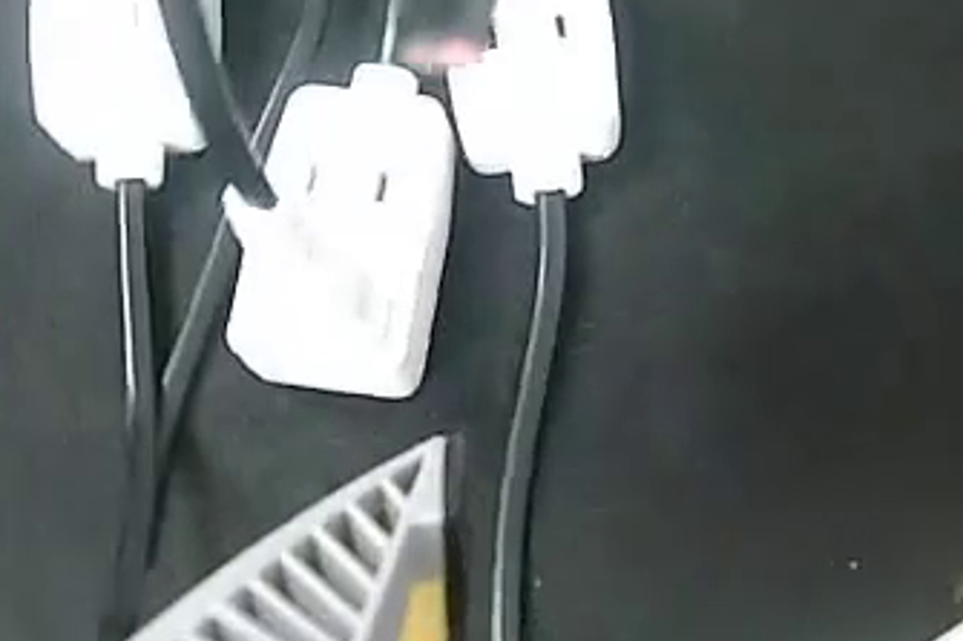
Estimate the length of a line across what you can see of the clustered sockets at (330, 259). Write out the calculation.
Real size ~ 5.6 cm
Edge pixels: (314, 390), (354, 73)
Size in pixels = sqrt((354 - 314)**2 + (390 - 73)**2) = 320 px
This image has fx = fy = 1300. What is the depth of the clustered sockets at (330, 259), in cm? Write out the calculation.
Distance = focal length * real size / size in pixels = 1300 * 5.6 / 320 = 22.7 cm
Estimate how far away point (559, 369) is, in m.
0.222
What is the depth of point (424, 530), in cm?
11.0
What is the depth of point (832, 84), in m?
0.234
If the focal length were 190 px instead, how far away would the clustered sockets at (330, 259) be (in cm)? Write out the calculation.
Distance = focal length * real size / size in pixels = 190 * 5.6 / 320 = 3.3 cm
